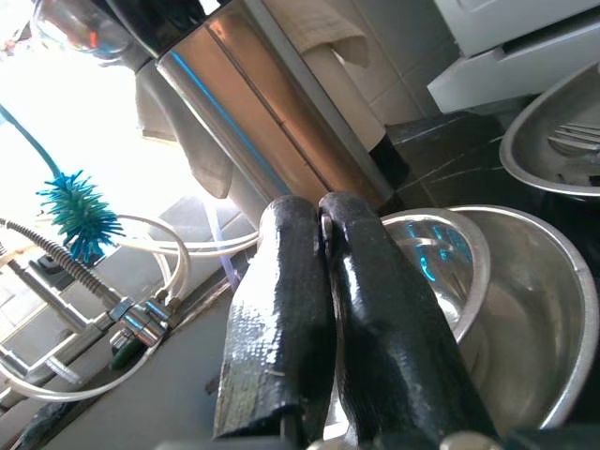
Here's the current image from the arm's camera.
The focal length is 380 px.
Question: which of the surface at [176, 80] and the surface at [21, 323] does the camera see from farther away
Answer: The surface at [21, 323]

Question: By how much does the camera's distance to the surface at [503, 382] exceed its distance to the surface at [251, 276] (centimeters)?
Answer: Around 7.6 centimeters

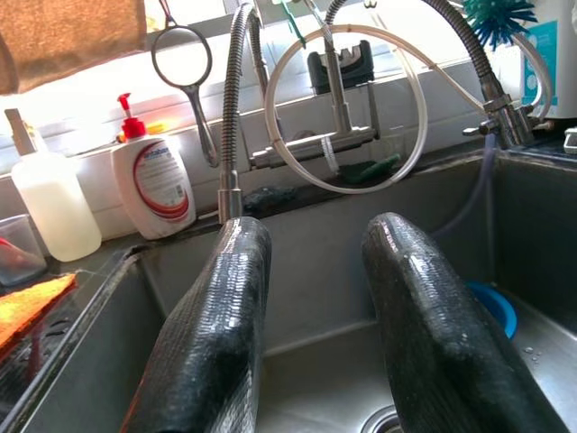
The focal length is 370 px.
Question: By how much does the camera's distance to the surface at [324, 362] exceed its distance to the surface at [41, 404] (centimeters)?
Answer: Around 27.4 centimeters

